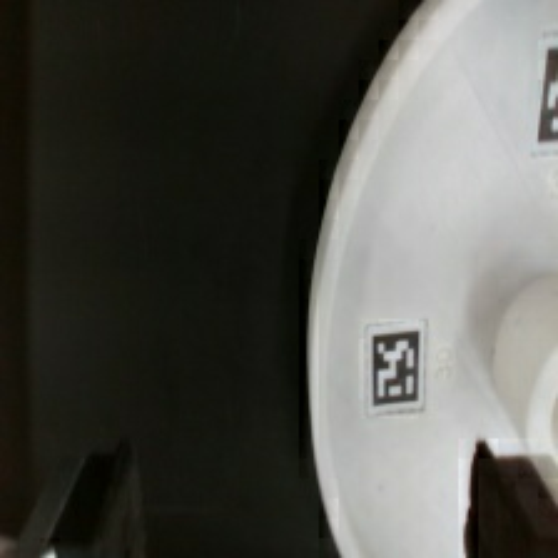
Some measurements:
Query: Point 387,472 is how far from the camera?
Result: Approx. 7.4 inches.
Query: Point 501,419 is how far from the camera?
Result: Approx. 7.2 inches.
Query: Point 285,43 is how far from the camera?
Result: Approx. 5.9 inches.
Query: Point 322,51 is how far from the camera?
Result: Approx. 5.9 inches.
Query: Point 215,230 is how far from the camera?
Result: Approx. 6.5 inches.
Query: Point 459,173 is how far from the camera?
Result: Approx. 6.2 inches.
